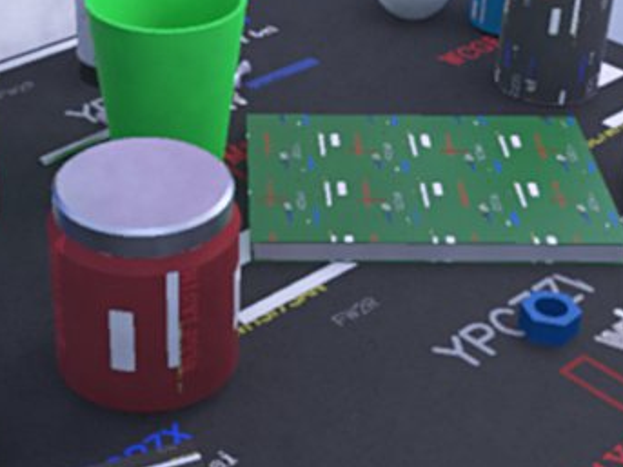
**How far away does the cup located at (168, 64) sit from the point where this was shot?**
27.4 in.

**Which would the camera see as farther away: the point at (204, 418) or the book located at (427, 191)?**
The book located at (427, 191).

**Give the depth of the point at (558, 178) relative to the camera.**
30.1 in.

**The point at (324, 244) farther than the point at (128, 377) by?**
4.6 in.

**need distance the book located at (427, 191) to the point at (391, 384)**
5.9 in.

